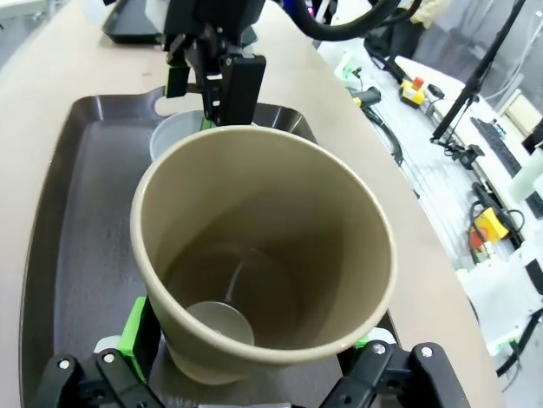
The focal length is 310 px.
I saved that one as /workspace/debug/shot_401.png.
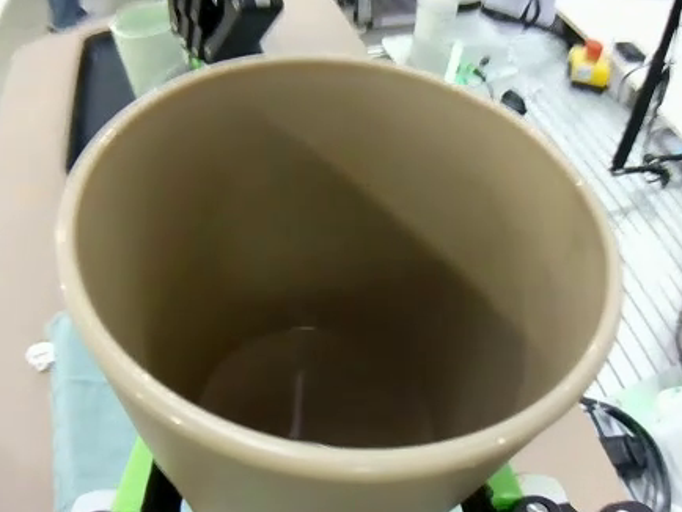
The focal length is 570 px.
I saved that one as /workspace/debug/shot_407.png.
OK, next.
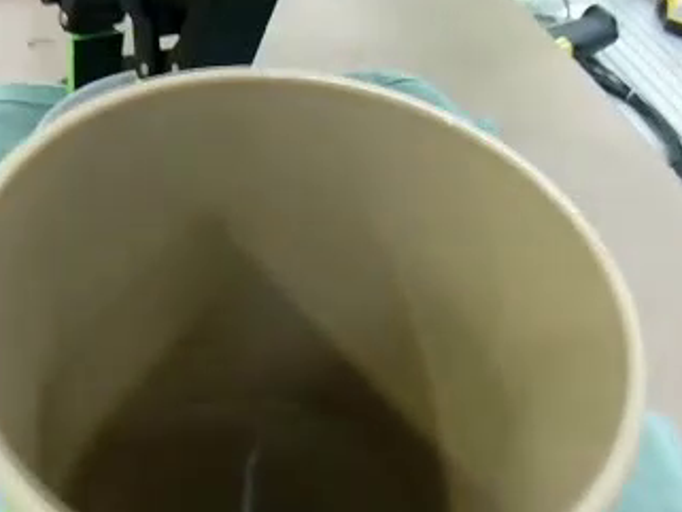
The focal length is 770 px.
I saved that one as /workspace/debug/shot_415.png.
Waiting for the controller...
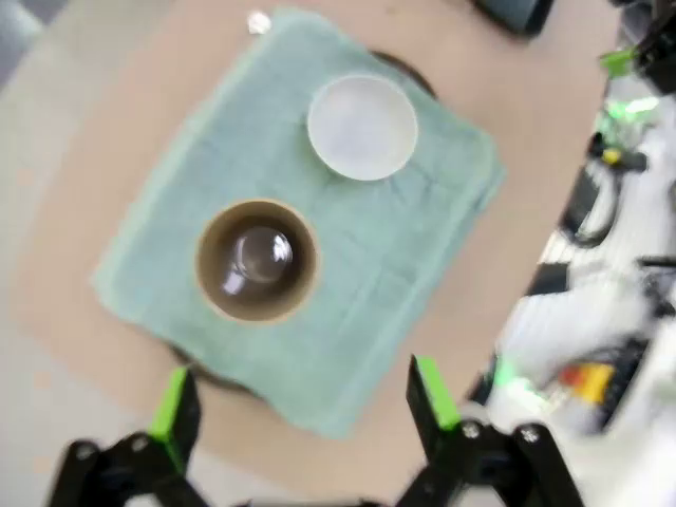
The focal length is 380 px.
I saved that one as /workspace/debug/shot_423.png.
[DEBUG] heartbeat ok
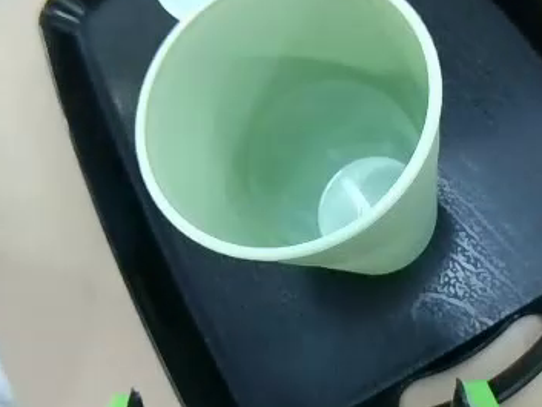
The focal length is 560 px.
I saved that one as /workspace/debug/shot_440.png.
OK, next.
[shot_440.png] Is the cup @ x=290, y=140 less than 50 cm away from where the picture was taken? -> Yep.
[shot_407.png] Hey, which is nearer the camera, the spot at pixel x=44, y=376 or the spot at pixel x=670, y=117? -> The spot at pixel x=44, y=376.
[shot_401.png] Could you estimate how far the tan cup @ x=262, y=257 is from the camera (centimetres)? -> 16.4 cm.
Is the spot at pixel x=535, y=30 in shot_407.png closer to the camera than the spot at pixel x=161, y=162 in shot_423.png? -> Nope.
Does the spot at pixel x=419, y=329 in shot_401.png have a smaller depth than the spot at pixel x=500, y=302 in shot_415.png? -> Nope.
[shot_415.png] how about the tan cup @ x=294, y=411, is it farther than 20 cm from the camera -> Nope.
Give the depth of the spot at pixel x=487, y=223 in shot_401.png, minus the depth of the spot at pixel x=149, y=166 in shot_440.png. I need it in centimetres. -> 42.5 cm.
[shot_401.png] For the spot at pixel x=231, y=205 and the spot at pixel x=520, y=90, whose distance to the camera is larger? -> The spot at pixel x=520, y=90.
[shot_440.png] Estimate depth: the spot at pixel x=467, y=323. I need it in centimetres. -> 26.8 cm.
